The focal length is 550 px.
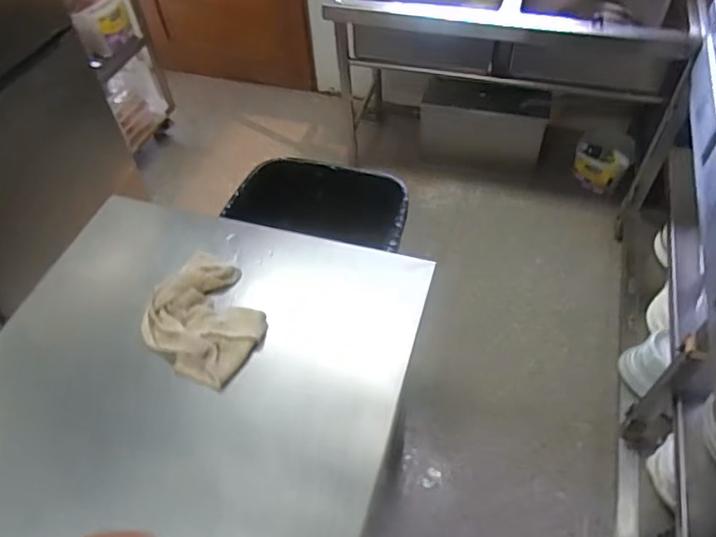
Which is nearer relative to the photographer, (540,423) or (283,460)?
(283,460)

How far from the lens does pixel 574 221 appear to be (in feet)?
7.220

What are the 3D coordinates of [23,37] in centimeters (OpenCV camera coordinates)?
(-87.0, -60.0, 144.3)

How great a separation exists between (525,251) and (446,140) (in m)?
0.606

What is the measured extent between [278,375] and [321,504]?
0.210 metres

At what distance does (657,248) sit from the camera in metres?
1.867

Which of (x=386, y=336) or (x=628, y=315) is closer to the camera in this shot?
(x=386, y=336)

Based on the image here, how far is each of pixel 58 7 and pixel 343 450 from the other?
1.413 metres

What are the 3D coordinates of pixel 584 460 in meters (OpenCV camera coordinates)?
(0.665, 0.566, 1.632)

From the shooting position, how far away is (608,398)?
1780mm

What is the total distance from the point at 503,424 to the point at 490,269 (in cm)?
59.7

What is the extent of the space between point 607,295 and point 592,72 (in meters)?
0.879

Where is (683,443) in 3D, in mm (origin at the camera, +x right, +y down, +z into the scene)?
(706, 379, 1203)

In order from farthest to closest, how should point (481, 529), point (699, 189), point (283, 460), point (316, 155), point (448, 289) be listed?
point (316, 155)
point (448, 289)
point (481, 529)
point (699, 189)
point (283, 460)

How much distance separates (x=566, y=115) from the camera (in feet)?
7.466

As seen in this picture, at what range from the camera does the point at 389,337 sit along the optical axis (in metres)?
0.940

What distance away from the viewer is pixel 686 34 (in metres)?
1.663

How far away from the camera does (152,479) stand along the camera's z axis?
79.1cm

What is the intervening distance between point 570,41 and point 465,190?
0.707m

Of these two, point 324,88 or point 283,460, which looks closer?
point 283,460

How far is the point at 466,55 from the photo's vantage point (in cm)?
193.6

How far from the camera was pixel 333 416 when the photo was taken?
85.3 cm

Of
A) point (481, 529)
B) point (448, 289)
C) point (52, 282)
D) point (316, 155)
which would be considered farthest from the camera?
point (316, 155)
